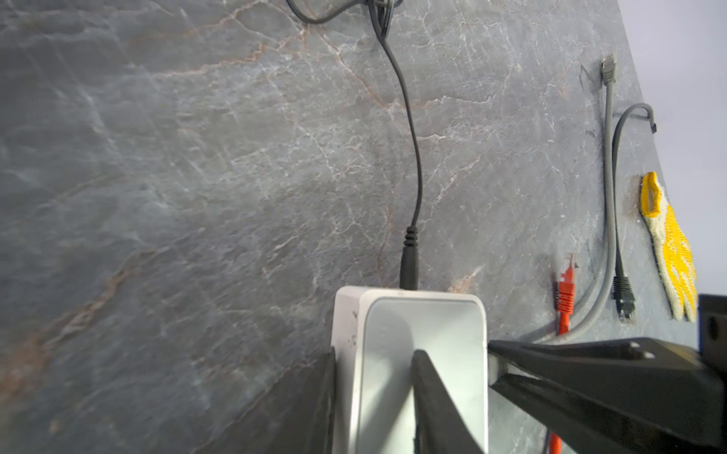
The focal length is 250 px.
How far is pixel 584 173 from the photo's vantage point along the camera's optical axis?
0.257 metres

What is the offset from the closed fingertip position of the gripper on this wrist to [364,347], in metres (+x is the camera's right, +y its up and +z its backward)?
(-0.001, 0.012, 0.008)

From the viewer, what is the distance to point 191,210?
87mm

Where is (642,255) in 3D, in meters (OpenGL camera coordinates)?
(0.340, -0.037, -0.316)

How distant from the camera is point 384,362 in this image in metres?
0.089

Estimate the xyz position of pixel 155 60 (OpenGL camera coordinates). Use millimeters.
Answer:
(-72, 52, -87)

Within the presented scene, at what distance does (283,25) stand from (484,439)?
0.625 feet

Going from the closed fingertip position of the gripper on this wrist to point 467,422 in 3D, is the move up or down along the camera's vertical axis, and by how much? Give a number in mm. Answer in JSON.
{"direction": "down", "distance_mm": 27}

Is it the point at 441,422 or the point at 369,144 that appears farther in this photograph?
the point at 369,144

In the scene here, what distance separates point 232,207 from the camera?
0.305ft

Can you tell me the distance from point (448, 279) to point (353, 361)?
0.253 feet

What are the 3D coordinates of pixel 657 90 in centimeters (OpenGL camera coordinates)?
(48.1, 20.7, -42.4)

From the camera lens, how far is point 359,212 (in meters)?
0.119

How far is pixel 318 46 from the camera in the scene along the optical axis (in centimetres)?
11.9

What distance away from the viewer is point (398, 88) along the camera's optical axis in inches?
5.59

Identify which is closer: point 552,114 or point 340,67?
point 340,67

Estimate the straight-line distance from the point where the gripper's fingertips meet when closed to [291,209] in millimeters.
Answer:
65

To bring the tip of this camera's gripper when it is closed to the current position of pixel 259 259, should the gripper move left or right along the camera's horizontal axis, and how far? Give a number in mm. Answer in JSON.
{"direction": "left", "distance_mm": 40}

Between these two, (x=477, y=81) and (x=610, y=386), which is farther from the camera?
(x=477, y=81)

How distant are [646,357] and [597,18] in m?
0.439

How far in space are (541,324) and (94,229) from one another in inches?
9.46

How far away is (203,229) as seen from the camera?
88 mm

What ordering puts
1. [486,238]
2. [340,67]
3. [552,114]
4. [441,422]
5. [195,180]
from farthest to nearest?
[552,114]
[486,238]
[340,67]
[195,180]
[441,422]

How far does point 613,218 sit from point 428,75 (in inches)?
10.21

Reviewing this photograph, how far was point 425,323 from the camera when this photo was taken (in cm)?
10.1

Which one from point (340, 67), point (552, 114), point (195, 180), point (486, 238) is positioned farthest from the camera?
point (552, 114)

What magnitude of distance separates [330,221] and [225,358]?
0.195 ft
